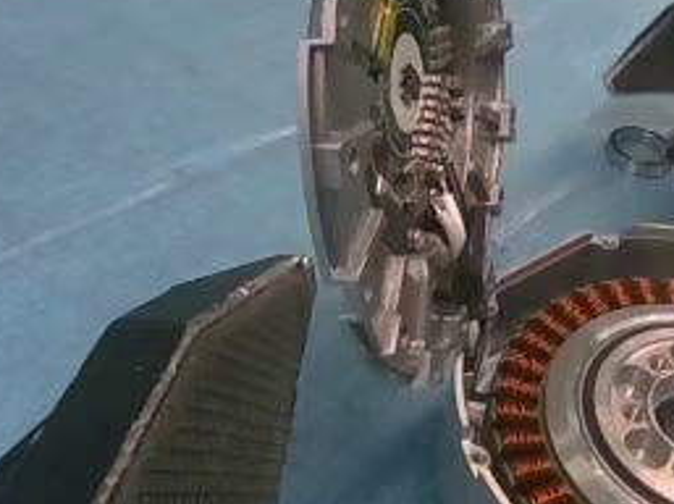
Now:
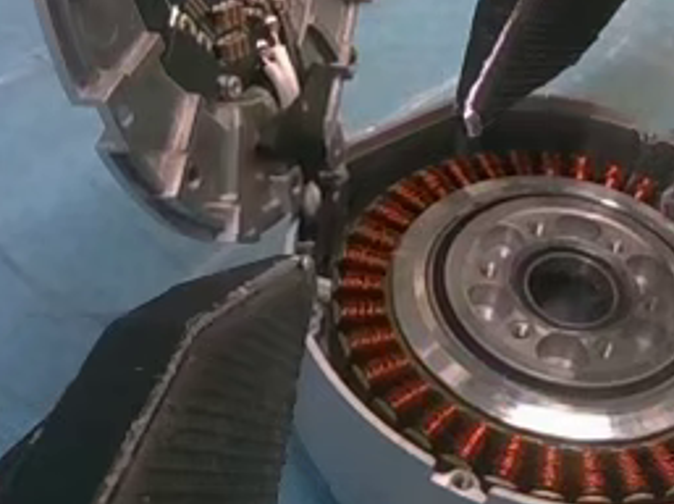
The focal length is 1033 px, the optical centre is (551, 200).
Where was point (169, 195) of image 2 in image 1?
[387, 353]
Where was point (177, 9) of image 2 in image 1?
[381, 177]
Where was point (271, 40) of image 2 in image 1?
[440, 189]
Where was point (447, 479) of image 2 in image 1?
out of view
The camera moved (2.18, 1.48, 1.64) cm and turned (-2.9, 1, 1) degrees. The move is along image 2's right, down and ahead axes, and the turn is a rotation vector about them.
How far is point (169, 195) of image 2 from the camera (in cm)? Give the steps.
In image 1: (387, 353)
Lens distortion: small
Corrected for the turn = (387, 353) rotated by (2.9, -1, -1) degrees = (372, 303)
Disparity in x = 372 - 169 = 203 px
Pixels from centre = 372 - 551 = -179 px
Depth = (focal length × move right - pixels from centre × move ahead) / disparity = (1033 × 2.18 - (-179) × 1.64) / 203 = (2251.94 - (-293.56)) / 203 = 2545.5 / 203 = 12.5 cm
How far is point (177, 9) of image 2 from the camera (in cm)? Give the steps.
In image 1: (381, 177)
Lens distortion: small
Corrected for the turn = (381, 177) rotated by (2.9, -1, -1) degrees = (361, 128)
Disparity in x = 361 - 177 = 184 px
Pixels from centre = 361 - 551 = -190 px
Depth = (focal length × move right - pixels from centre × move ahead) / disparity = (1033 × 2.18 - (-190) × 1.64) / 184 = (2251.94 - (-311.6)) / 184 = 2563.54 / 184 = 13.9 cm
